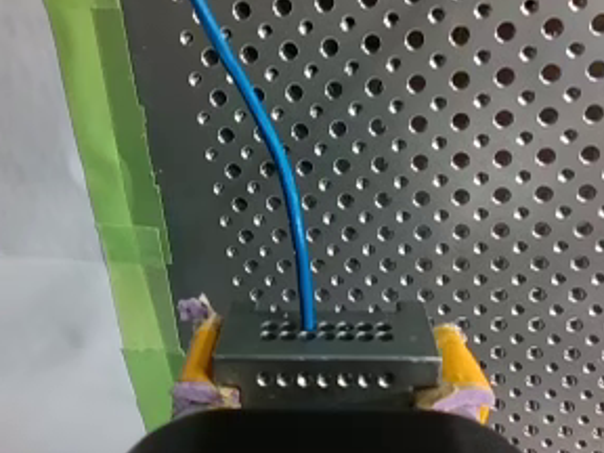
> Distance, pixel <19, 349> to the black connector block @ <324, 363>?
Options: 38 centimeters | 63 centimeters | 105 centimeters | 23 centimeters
38 centimeters
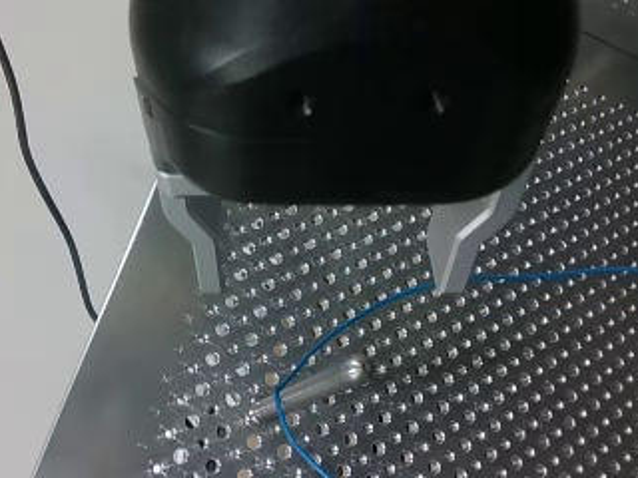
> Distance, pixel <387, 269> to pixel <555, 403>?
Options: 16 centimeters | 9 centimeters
16 centimeters
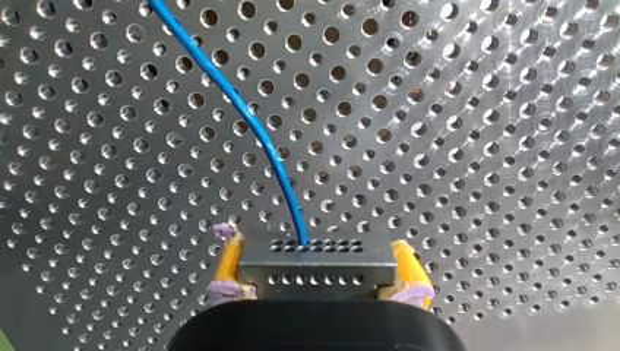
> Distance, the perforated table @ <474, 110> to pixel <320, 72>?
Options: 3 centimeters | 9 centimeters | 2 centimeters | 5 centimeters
9 centimeters
